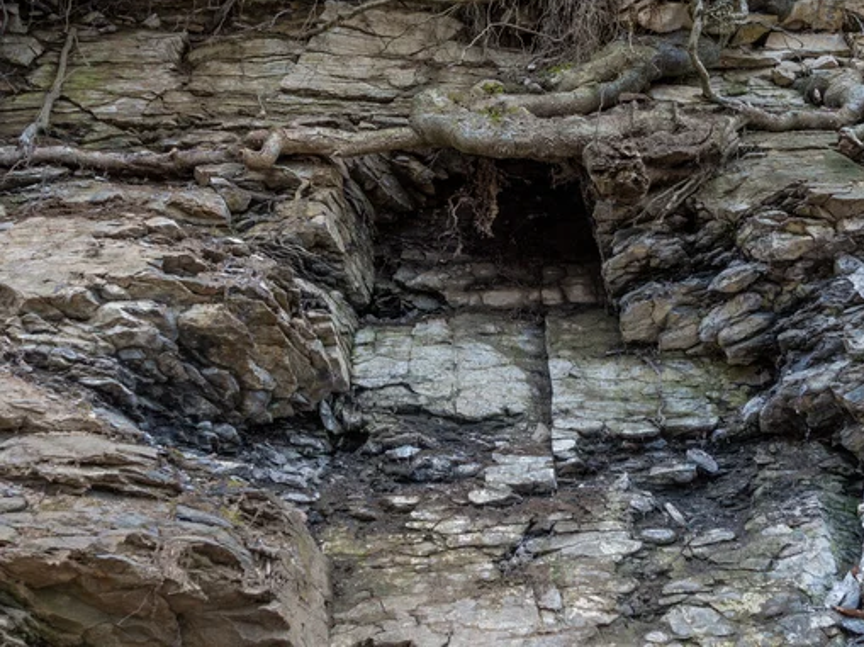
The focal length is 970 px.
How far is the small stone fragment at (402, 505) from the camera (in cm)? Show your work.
Edges: (381, 502), (419, 502)
Physical size ≈ 20.0 cm
Size in the image = 419 − 381 = 38 px
Depth = focal length × physical size / size in the image = 970 × 20.0 / 38 = 510.5 cm
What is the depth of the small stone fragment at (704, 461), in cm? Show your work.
Edges: (690, 448), (716, 474)
Physical size ≈ 20.3 cm
Size in the image = √((716 − 690)² + (474 − 448)²) = 37 px
Depth = focal length × physical size / size in the image = 970 × 20.3 / 37 = 532.2 cm
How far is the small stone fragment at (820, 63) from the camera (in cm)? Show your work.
Edges: (804, 64), (839, 61)
Physical size ≈ 26.2 cm
Size in the image = √((839 − 804)² + (64 − 61)²) = 35 px
Depth = focal length × physical size / size in the image = 970 × 26.2 / 35 = 726.1 cm
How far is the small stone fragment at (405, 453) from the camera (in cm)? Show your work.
Edges: (385, 453), (419, 452)
Physical size ≈ 19.4 cm
Size in the image = √((419 − 385)² + (453 − 452)²) = 34 px
Depth = focal length × physical size / size in the image = 970 × 19.4 / 34 = 553.5 cm
